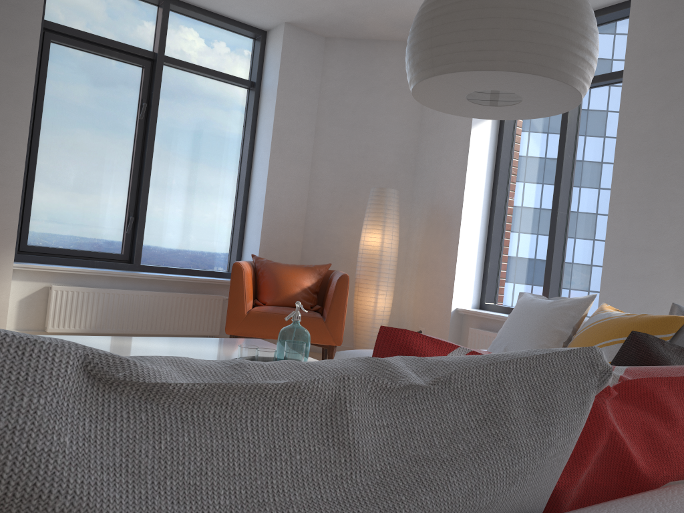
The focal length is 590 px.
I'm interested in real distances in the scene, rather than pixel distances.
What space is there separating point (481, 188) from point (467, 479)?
491cm

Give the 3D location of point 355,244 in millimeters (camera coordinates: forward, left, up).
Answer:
(5579, -129, 110)

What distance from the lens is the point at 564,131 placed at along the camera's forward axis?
183 inches

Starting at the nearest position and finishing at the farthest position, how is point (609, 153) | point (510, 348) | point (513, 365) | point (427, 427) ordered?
point (427, 427), point (513, 365), point (510, 348), point (609, 153)

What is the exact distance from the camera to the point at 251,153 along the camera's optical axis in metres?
5.67

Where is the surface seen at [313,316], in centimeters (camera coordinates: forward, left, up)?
(440, 21, -44)

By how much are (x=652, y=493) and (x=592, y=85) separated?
15.3 feet

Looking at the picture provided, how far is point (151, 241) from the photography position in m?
5.30

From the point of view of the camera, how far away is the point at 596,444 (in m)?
0.57

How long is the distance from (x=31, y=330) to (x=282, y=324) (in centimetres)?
192

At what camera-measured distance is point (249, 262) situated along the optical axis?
4824mm

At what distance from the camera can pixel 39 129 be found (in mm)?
4689

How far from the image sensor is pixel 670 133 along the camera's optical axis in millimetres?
3629

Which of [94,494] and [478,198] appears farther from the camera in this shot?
[478,198]

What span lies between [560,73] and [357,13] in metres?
3.74

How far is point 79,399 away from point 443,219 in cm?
498

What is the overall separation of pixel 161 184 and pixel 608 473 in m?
5.17

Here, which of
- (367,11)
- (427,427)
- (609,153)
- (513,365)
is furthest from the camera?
(367,11)

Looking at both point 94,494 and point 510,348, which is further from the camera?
point 510,348

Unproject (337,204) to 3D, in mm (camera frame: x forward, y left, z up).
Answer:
(5615, 41, 491)

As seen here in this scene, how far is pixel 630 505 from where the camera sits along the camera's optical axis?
1.50 feet

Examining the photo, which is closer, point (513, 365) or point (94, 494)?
point (94, 494)

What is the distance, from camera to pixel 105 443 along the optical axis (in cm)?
27
